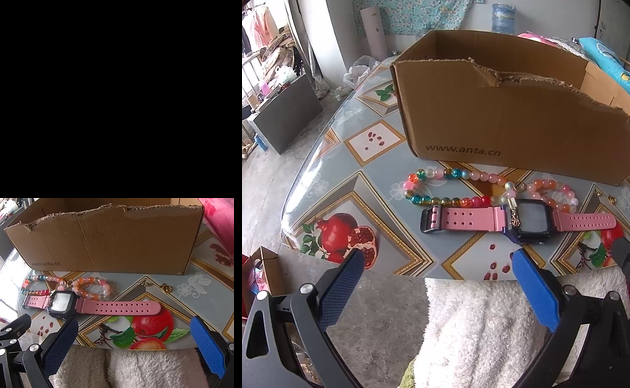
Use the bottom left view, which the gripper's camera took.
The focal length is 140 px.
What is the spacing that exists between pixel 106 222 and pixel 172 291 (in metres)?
0.128

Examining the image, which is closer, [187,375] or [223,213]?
[187,375]

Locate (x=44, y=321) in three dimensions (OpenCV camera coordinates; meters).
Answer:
(-0.115, 0.047, 0.192)

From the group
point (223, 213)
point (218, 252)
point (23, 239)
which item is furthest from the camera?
point (223, 213)

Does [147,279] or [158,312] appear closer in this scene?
[158,312]

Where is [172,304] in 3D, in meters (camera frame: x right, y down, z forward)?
(0.074, 0.016, 0.174)

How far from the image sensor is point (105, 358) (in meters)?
0.194

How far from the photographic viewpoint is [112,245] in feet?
0.549

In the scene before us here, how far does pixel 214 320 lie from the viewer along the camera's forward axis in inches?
5.81

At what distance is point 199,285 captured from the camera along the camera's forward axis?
180mm

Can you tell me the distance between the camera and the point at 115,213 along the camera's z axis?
0.125m

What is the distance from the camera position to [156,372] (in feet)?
0.470

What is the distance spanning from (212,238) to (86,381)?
13.94 inches

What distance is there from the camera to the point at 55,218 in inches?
5.45

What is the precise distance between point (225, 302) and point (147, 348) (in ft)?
0.434

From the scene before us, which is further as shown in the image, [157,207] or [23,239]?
[23,239]

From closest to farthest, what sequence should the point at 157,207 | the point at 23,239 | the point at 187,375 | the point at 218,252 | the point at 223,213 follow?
the point at 157,207 < the point at 187,375 < the point at 23,239 < the point at 218,252 < the point at 223,213

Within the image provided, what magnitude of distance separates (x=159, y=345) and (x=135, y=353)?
3.2 cm

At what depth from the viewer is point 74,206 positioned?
0.335 metres

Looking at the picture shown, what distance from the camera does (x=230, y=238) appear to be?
237mm

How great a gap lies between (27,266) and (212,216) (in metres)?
0.532

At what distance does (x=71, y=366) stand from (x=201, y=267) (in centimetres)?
25.3

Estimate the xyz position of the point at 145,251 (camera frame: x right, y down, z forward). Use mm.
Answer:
(36, -53, 166)
